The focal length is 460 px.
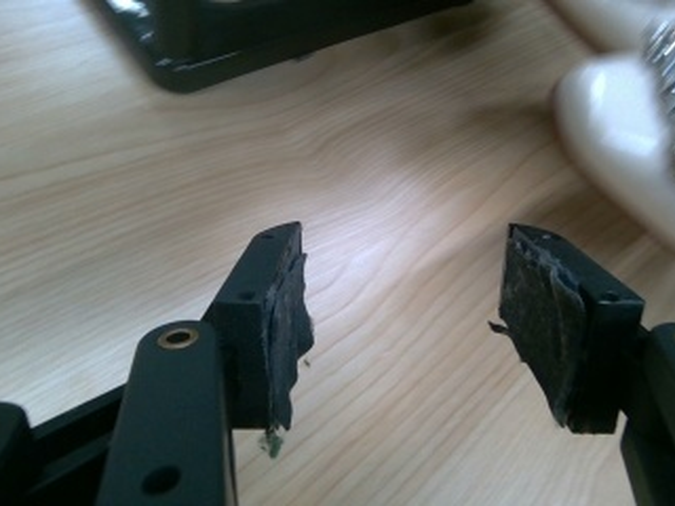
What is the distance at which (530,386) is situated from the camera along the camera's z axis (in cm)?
17.6

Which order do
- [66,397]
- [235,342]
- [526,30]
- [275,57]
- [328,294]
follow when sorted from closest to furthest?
[235,342] → [66,397] → [328,294] → [275,57] → [526,30]

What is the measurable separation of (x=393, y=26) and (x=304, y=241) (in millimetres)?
147

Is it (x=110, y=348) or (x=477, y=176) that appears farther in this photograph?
(x=477, y=176)

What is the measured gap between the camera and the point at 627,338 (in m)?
0.071

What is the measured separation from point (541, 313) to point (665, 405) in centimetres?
3.0

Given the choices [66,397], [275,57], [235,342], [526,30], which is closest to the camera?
[235,342]

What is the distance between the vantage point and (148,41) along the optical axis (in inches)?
7.13

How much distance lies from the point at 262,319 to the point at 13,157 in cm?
13.5

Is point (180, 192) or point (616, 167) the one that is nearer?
point (616, 167)

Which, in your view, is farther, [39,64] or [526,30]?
[526,30]

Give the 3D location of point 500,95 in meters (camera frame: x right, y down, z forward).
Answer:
(0.091, -0.088, 0.251)

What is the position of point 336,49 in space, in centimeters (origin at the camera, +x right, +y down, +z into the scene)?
(0.0, -10.2, 22.9)

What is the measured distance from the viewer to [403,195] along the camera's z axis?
0.200m

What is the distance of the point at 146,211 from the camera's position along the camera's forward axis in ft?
0.539

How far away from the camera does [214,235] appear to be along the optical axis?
6.59 inches

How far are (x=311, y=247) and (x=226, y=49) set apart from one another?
0.298ft

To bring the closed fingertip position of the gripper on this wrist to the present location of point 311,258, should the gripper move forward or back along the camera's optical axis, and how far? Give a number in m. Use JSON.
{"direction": "forward", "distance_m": 0.063}

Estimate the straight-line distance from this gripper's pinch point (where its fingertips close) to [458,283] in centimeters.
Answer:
8.6

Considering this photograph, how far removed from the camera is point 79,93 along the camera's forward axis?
0.177 meters

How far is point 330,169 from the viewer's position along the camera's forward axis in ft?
0.639

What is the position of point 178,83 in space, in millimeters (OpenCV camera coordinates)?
(-63, -68, 185)

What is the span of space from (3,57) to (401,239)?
0.166 meters

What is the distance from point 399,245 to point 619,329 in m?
0.120

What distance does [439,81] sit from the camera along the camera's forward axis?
24.1 cm

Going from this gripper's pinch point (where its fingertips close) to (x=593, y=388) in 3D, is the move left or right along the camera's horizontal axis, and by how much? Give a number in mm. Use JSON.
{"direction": "right", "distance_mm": 28}

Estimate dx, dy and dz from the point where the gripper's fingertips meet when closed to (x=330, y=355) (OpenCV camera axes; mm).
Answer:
(-18, 34, 49)
